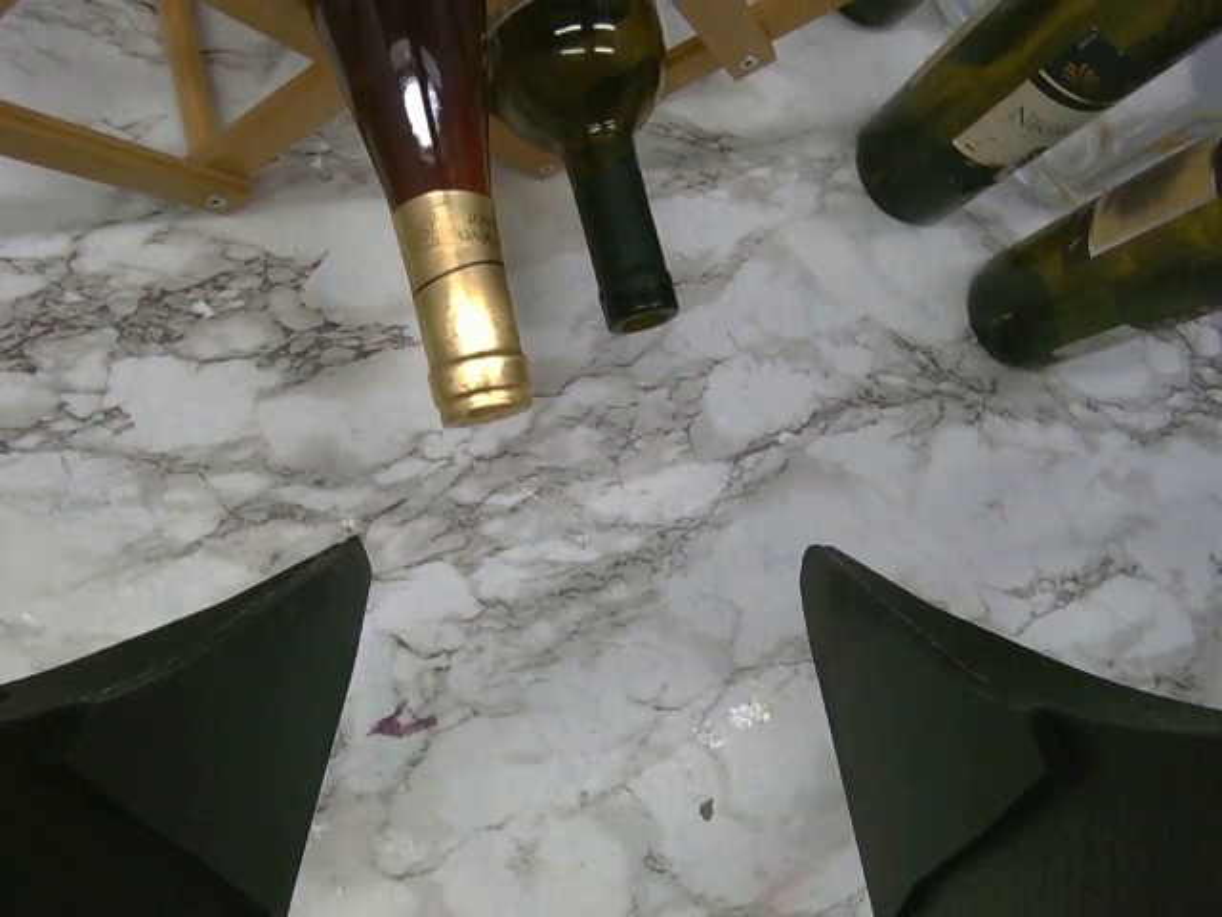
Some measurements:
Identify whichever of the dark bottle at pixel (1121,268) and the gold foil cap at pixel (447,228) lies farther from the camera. The dark bottle
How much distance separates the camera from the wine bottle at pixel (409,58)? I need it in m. About 0.205 m
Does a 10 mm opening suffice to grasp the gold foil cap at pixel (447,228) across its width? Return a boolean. False
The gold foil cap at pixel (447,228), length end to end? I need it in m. About 0.065 m
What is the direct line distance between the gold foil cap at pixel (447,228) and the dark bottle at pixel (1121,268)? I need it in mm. About 321 mm
